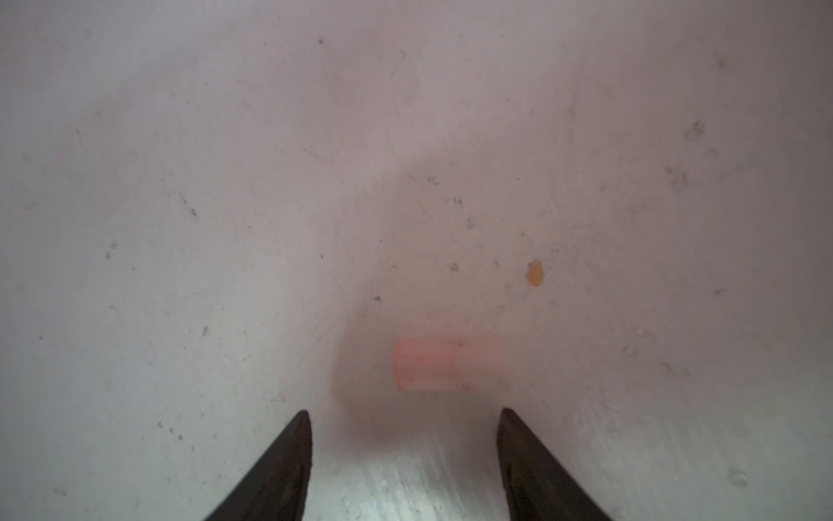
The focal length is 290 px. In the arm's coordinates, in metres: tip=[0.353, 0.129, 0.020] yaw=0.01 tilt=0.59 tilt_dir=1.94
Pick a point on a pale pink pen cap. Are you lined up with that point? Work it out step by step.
Pale pink pen cap: pixel (444, 365)
Where the gripper would land: (402, 412)
Error right in the picture: about 0.015 m
Error up in the picture: about 0.016 m
Picture right, in the arm's axes = (cos(yaw), sin(yaw)) = (cos(0.01), sin(0.01)) = (1.000, 0.010)
Picture up, in the arm's axes = (-sin(yaw), cos(yaw)) = (-0.010, 1.000)
Move = error right * picture right + error up * picture up = 0.015 * (1.000, 0.010) + 0.016 * (-0.010, 1.000) = (0.015, 0.016) m
New position = tip + move = (0.353, 0.129) + (0.015, 0.016) = (0.368, 0.145) m
Distance to move = sqrt(0.015^2 + 0.016^2) = 0.022 m
Lined up (within 0.02 m)? 0.022 >= 0.02, so no
